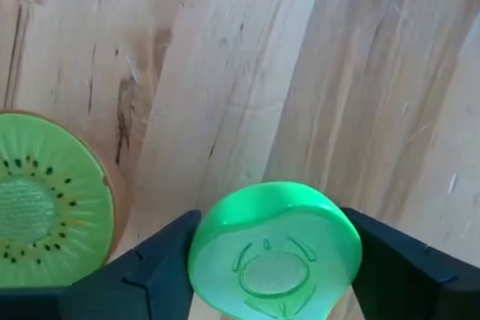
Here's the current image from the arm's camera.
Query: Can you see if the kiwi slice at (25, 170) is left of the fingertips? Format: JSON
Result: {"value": true}
